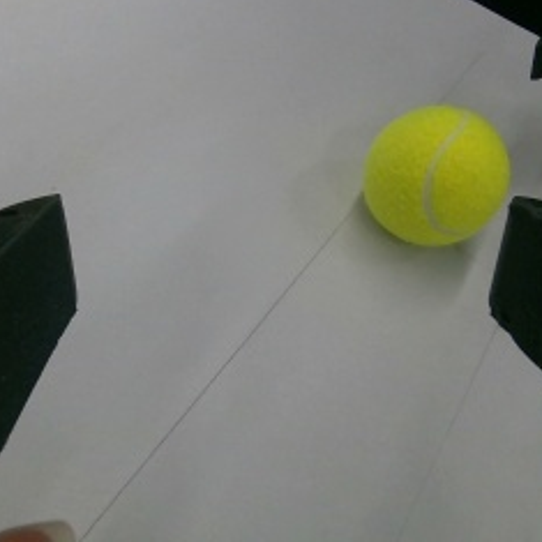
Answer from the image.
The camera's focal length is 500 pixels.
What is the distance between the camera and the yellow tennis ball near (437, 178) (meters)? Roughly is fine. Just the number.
0.21
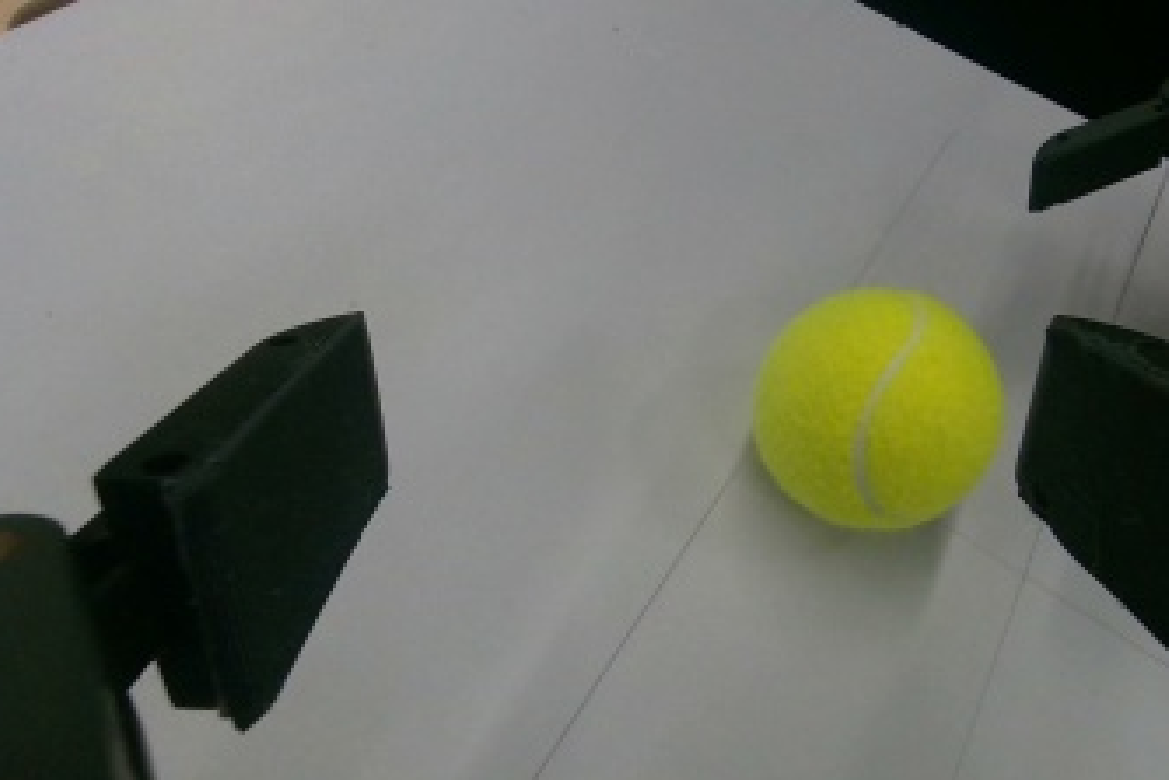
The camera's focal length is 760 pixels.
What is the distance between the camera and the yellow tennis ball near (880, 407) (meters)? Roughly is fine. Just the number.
0.18
